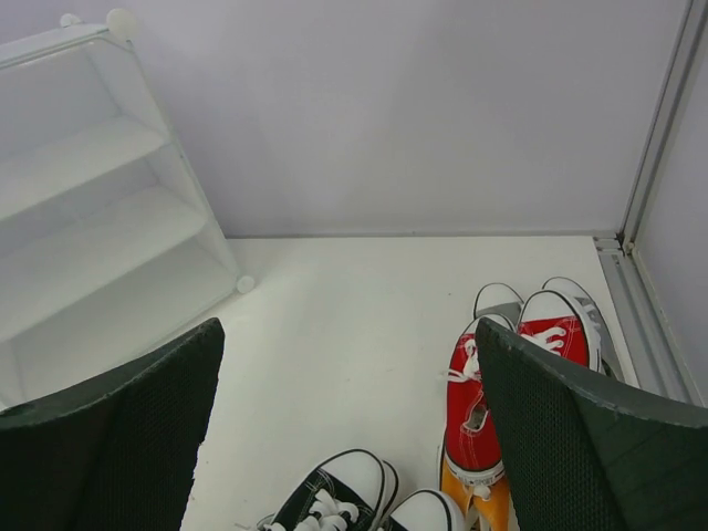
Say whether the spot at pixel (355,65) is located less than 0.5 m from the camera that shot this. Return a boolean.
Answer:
false
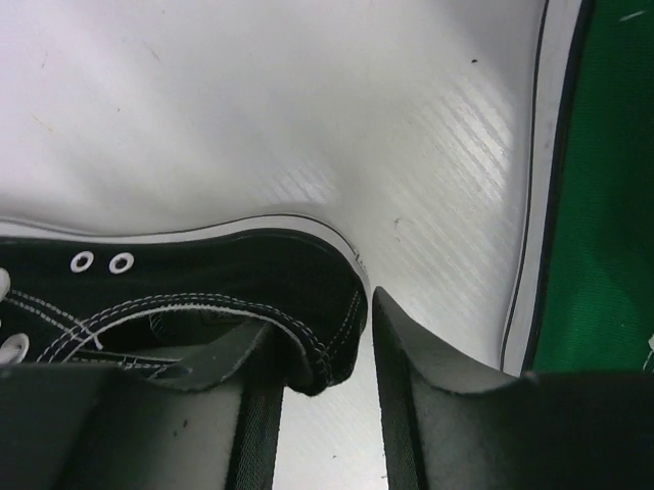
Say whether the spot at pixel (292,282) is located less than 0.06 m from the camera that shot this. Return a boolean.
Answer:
false
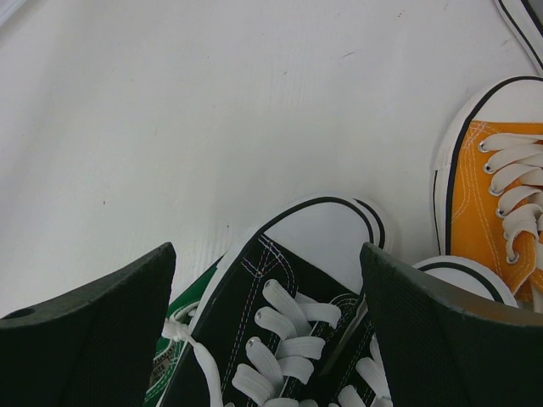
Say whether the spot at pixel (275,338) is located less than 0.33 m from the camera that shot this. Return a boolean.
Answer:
true
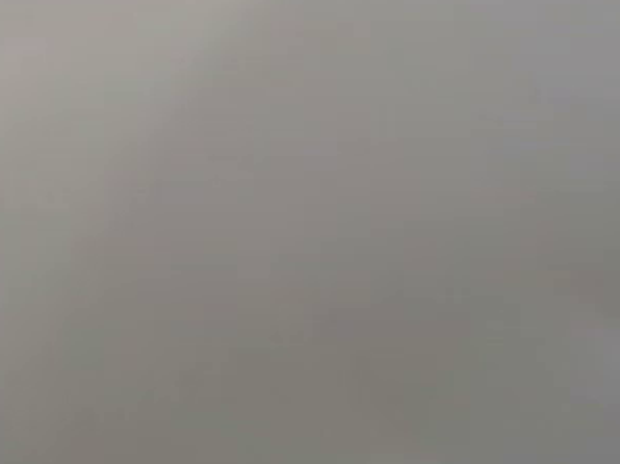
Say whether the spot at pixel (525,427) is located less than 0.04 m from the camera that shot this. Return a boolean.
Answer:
true
